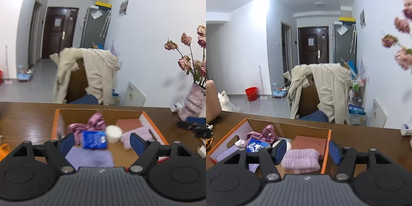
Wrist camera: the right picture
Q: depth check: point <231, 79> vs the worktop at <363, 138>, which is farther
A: point <231, 79>
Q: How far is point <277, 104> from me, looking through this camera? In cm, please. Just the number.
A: 246.9
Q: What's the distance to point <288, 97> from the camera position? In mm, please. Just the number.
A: 1026
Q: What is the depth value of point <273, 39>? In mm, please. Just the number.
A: 2583
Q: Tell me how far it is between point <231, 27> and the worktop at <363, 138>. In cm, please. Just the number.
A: 373.3
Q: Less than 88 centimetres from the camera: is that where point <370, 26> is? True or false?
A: false
